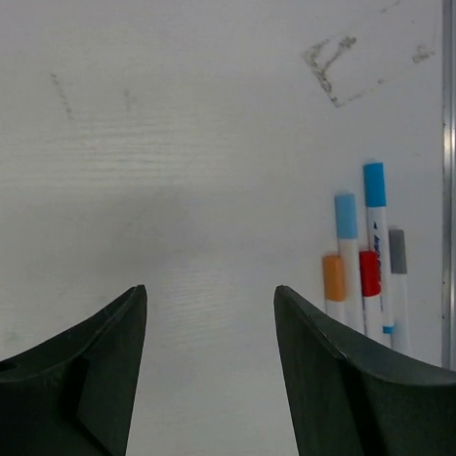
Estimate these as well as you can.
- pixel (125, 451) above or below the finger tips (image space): below
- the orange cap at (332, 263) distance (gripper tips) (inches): 5.6
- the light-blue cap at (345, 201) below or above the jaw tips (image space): above
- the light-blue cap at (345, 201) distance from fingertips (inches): 5.9
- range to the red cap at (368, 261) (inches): 10.5
